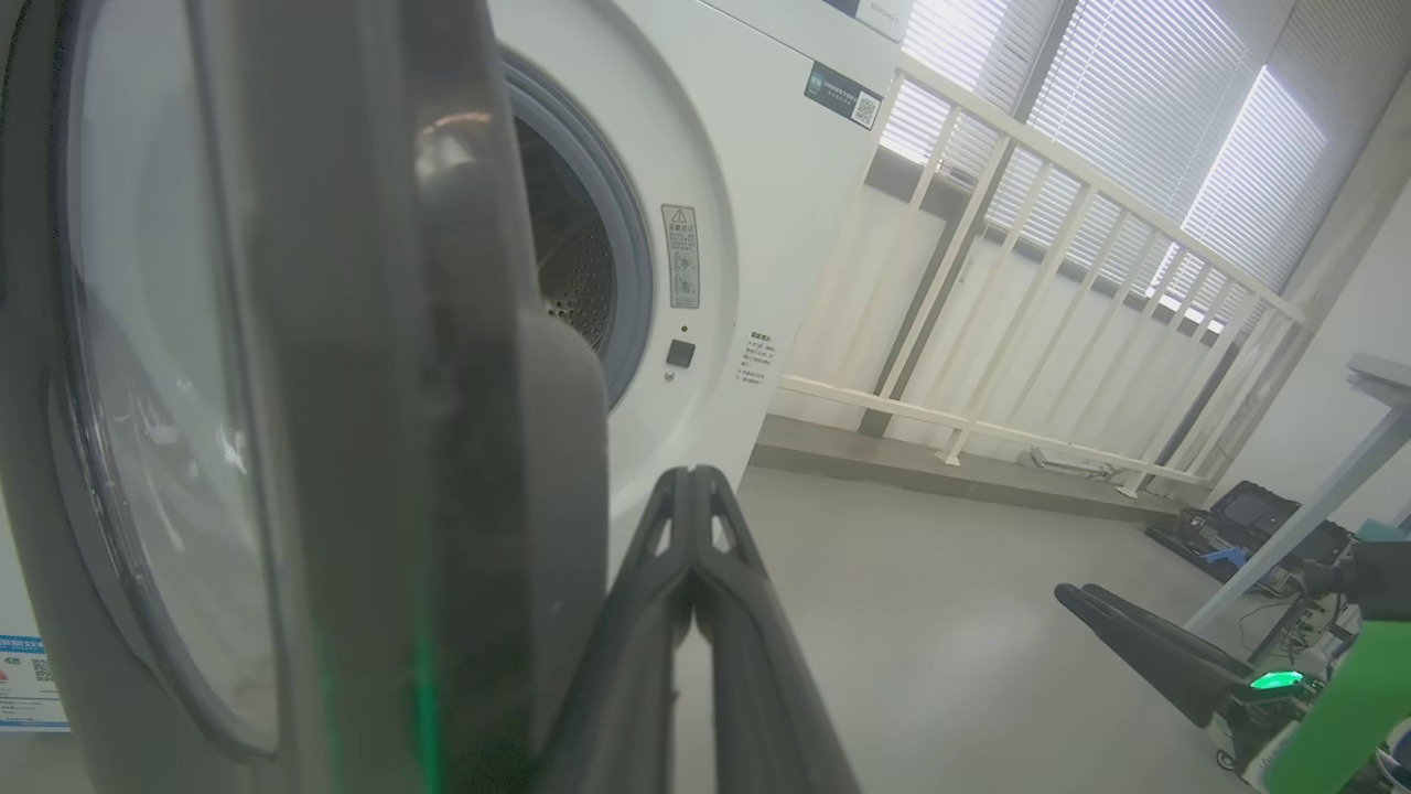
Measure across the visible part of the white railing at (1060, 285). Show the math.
Physical size ≈ 87.5 cm
Opposite edges: (993, 438), (1108, 179)
Size in the image = √((1108 − 993)² + (438 − 179)²) = 283 px
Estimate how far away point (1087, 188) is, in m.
1.587
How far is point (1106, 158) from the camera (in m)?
1.659
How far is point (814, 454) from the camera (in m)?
1.564
